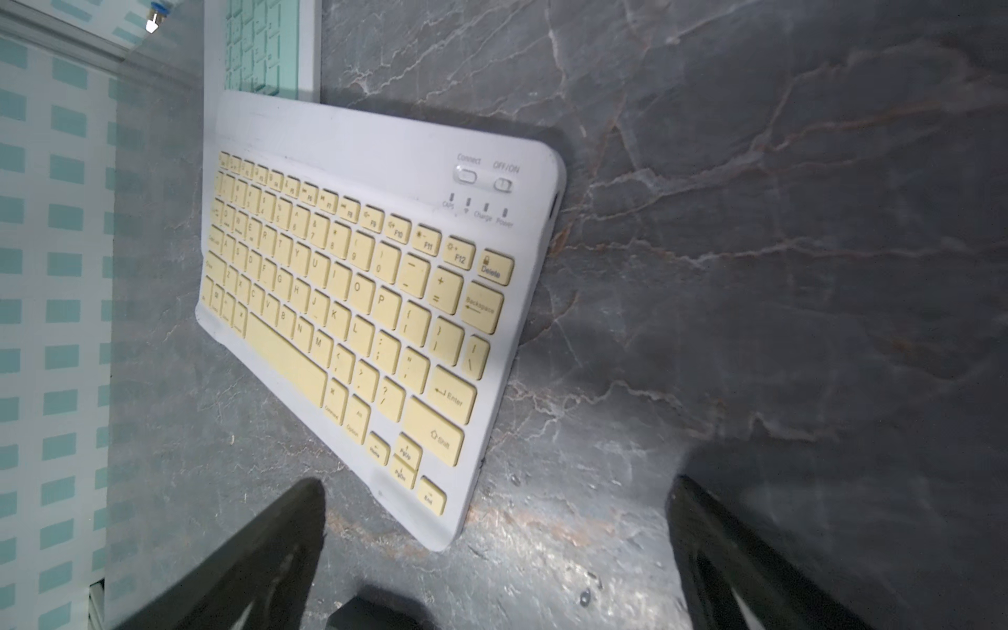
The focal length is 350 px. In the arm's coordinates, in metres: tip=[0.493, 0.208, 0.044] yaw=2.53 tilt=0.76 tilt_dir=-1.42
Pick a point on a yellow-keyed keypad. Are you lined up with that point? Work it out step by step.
Yellow-keyed keypad: at (371, 316)
Where the gripper would land if it went straight down: (546, 470)
Gap right in the picture ~ -0.088 m
Gap up in the picture ~ 0.051 m
Picture right, in the arm's axes = (cos(yaw), sin(yaw)) = (cos(2.53), sin(2.53)) = (-0.819, 0.574)
Picture up, in the arm's axes = (-sin(yaw), cos(yaw)) = (-0.574, -0.819)
Move = gap right * picture right + gap up * picture up = -0.088 * (-0.819, 0.574) + 0.051 * (-0.574, -0.819) = (0.043, -0.092) m
Target = tip + move = (0.493, 0.208) + (0.043, -0.092) = (0.536, 0.116) m
Distance to move = sqrt(0.043**2 + (-0.092)**2) = 0.102 m
Lined up (within 0.02 m)? 0.102 >= 0.02, so no
